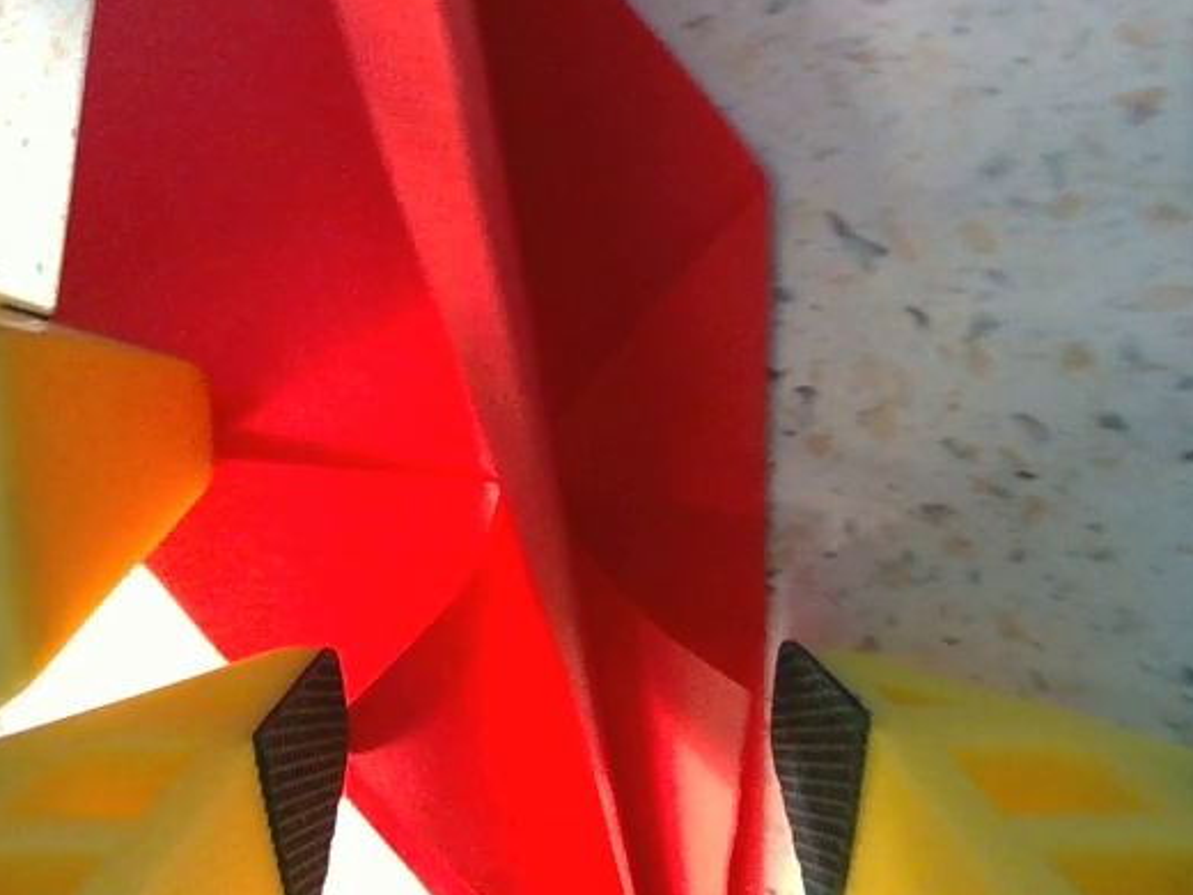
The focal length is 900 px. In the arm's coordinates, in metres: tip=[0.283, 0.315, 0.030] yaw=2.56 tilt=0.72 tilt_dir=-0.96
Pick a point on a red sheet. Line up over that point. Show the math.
Red sheet: pixel (402, 177)
Spot straight below the gripper: (635, 638)
Gap right in the image ≈ -0.032 m
Gap up in the image ≈ 0.052 m
Image right, in the arm's axes = (cos(yaw), sin(yaw)) = (cos(2.56), sin(2.56)) = (-0.836, 0.549)
Image up, in the arm's axes = (-sin(yaw), cos(yaw)) = (-0.549, -0.836)
Move = gap right × image right + gap up × image up = -0.032 × (-0.836, 0.549) + 0.052 × (-0.549, -0.836) = (-0.002, -0.061) m
New position = tip + move = (0.283, 0.315) + (-0.002, -0.061) = (0.281, 0.254) m
Distance to move = √((-0.002)² + (-0.061)²) = 0.061 m
Already lined up (within 0.02 m)? 0.061 ≥ 0.02, so no
